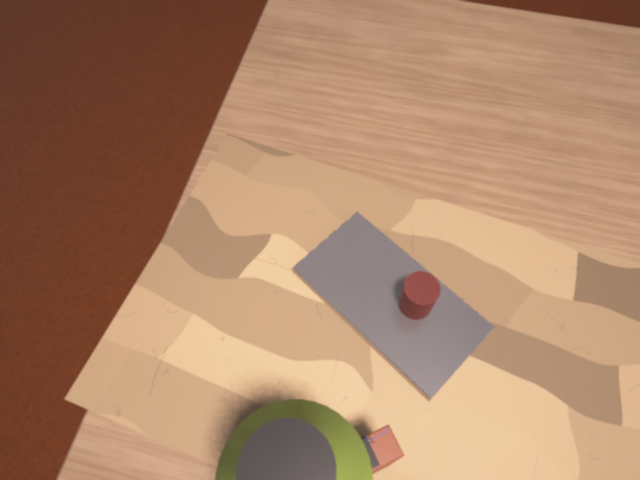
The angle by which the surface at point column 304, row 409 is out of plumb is 27 deg.
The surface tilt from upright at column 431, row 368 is 90 deg.
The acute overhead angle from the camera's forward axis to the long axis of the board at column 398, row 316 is 45 deg.
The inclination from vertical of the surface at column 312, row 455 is 90 deg.
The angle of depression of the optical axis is 61 deg.
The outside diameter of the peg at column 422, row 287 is 1 inch.
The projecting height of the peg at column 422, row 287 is 1 inch.
